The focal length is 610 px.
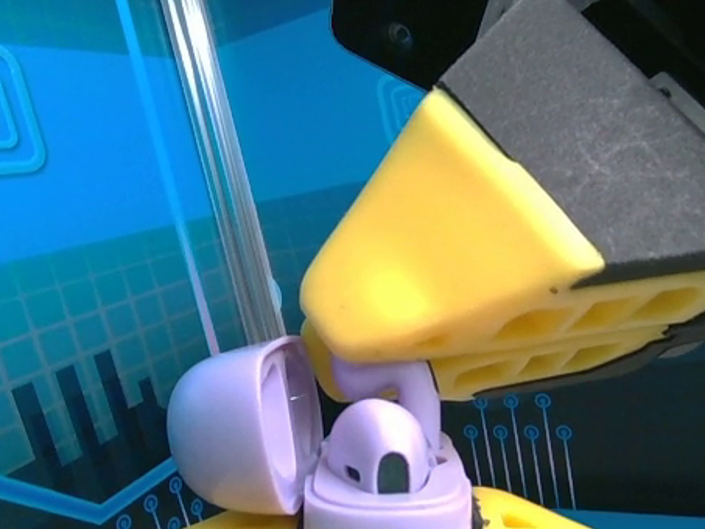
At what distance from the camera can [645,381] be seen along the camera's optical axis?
60.4 centimetres

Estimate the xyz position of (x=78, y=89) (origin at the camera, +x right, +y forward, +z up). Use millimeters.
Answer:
(-275, 633, 176)

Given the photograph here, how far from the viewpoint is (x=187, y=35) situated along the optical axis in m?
0.740

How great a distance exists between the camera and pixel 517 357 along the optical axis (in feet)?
0.334

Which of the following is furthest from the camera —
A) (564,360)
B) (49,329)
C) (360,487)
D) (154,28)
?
(154,28)

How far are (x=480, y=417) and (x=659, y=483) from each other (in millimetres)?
203

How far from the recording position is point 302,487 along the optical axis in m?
0.077

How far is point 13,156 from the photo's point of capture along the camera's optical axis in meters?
0.564

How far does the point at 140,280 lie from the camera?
2.180ft

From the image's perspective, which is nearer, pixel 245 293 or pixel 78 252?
pixel 78 252

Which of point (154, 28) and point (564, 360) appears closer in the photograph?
point (564, 360)

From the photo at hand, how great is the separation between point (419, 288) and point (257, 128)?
0.705 m

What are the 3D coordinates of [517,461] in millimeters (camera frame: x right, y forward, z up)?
(194, 691, -232)

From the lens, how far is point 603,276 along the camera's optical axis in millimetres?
76

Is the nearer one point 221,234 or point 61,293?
point 61,293

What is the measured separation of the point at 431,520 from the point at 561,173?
0.154 feet

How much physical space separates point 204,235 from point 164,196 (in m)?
0.071

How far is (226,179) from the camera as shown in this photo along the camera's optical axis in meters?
0.760

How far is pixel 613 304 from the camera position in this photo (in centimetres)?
8.9

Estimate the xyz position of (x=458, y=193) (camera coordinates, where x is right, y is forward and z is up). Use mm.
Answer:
(14, 81, 9)

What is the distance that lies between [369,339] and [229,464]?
0.080ft

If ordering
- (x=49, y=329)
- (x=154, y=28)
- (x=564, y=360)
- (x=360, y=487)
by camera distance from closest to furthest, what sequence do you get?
1. (x=360, y=487)
2. (x=564, y=360)
3. (x=49, y=329)
4. (x=154, y=28)

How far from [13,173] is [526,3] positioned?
574mm
